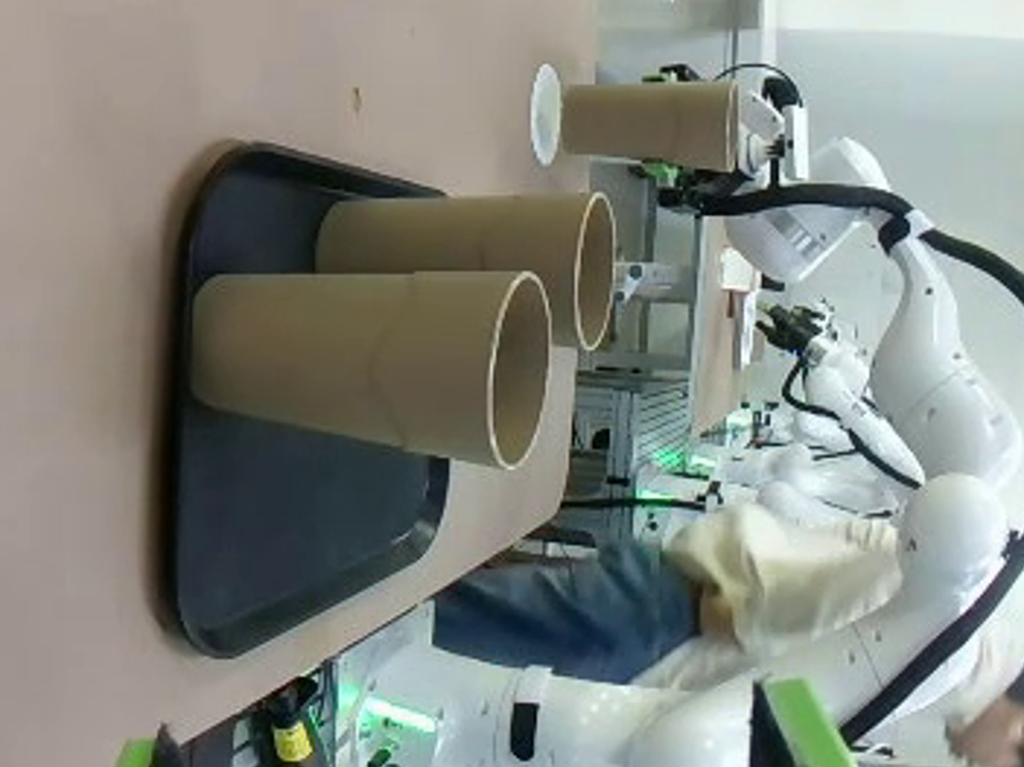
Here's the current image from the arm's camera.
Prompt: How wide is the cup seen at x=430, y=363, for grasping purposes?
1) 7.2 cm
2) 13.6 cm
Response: 1) 7.2 cm

